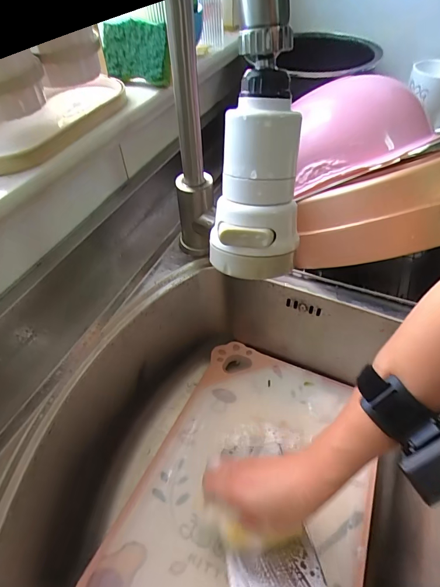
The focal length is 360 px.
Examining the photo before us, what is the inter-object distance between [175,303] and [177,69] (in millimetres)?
267

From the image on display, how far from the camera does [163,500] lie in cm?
40.0

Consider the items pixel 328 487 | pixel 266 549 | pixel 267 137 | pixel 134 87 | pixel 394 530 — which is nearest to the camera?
pixel 267 137

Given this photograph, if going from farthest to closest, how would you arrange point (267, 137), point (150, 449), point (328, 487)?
1. point (150, 449)
2. point (328, 487)
3. point (267, 137)

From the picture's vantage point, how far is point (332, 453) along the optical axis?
288mm

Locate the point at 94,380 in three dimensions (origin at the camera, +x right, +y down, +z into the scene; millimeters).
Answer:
(-153, 105, 434)

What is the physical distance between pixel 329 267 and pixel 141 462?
0.362 metres

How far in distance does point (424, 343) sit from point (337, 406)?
0.838ft

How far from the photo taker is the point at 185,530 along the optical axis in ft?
1.240

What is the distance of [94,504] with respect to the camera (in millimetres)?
439

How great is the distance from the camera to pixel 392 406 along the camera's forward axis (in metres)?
0.273

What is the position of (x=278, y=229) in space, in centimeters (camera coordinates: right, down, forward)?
(3.2, -3.5, 19.6)

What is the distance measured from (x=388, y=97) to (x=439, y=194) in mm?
160

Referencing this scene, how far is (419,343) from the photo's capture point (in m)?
0.268

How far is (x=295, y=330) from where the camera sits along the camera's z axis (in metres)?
0.499

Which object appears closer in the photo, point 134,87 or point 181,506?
point 181,506

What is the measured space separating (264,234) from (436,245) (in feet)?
0.935

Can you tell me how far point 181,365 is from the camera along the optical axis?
54.4 cm

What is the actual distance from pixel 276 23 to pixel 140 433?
1.604ft

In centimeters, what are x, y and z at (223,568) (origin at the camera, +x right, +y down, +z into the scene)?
(0.4, 27.2, 35.4)

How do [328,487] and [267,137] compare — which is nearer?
[267,137]

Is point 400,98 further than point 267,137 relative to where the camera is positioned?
Yes

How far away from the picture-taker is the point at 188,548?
1.201ft
